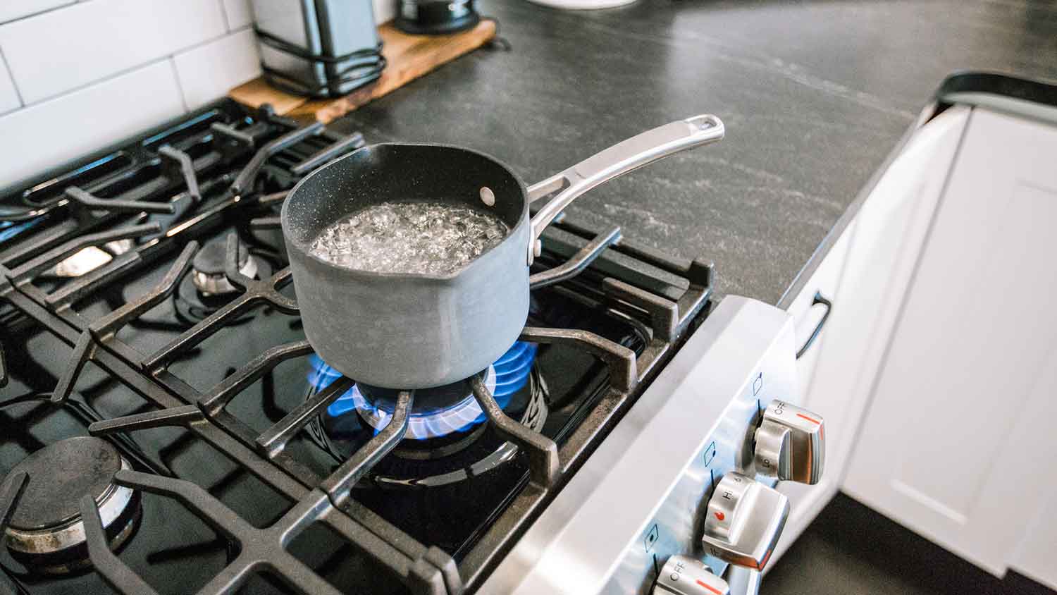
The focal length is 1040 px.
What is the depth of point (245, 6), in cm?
116.8
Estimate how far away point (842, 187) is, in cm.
103.1
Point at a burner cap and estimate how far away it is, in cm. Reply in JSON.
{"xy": [63, 480], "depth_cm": 70.5}
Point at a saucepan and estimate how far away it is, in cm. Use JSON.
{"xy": [458, 299], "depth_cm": 64.7}
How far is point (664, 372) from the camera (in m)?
0.771
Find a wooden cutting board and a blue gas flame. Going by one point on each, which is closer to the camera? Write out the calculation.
Wooden cutting board: pixel (391, 78), depth ~ 123.5 cm
Blue gas flame: pixel (435, 417), depth ~ 75.6 cm
Depths: 75.6 < 123.5
Answer: blue gas flame
